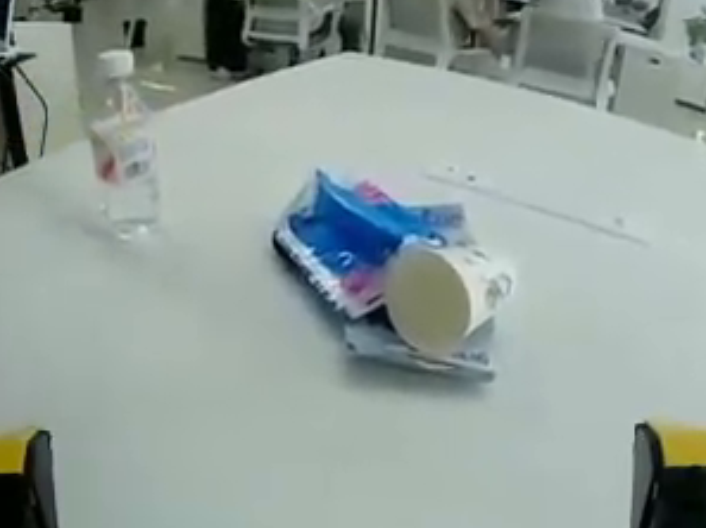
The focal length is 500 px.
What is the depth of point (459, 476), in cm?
26.4
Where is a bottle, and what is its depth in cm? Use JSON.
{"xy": [122, 136], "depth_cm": 40.8}
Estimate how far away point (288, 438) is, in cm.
28.6
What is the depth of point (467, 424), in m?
0.301
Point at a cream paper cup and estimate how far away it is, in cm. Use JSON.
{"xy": [443, 291], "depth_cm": 31.5}
